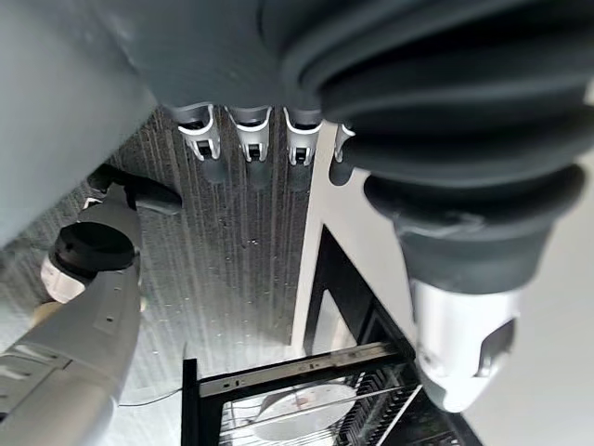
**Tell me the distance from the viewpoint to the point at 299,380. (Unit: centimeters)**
42.5 cm

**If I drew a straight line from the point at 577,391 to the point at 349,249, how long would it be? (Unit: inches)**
16.4 in

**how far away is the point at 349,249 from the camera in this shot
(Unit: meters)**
0.609 m

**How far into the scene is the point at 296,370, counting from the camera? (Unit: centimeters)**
43.4 cm

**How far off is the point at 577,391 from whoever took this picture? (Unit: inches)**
8.6 in

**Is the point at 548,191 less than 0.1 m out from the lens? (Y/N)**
Y

